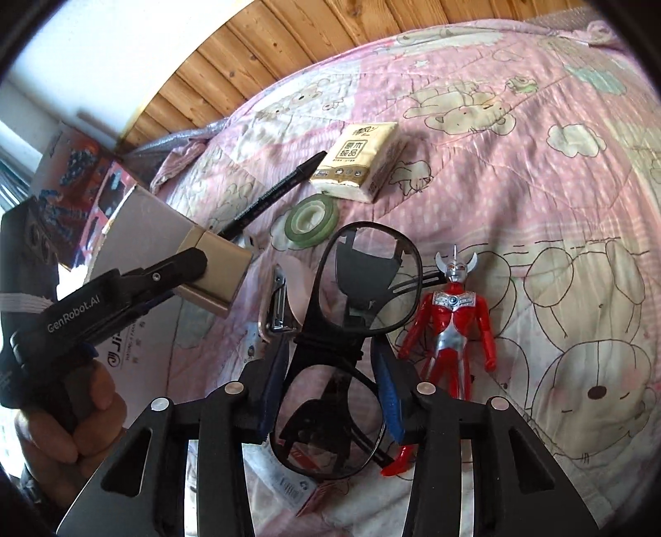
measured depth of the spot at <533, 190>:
121 mm
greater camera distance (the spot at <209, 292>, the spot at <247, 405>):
the spot at <209, 292>
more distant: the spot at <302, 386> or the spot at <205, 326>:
the spot at <205, 326>
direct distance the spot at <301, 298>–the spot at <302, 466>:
97 mm
